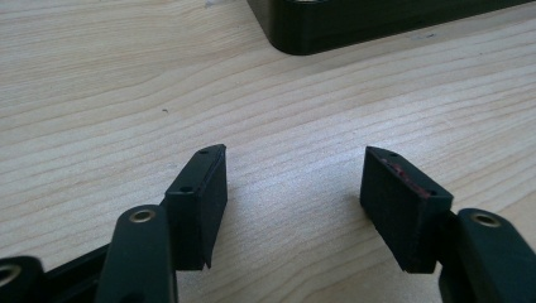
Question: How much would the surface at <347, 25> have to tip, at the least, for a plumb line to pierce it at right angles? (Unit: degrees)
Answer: 89°

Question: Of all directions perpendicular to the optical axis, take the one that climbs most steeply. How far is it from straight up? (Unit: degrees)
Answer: 60°

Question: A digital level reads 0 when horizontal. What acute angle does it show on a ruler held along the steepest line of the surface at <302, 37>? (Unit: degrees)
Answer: 87°

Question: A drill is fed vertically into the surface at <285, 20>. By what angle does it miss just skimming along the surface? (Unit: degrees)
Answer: 4°

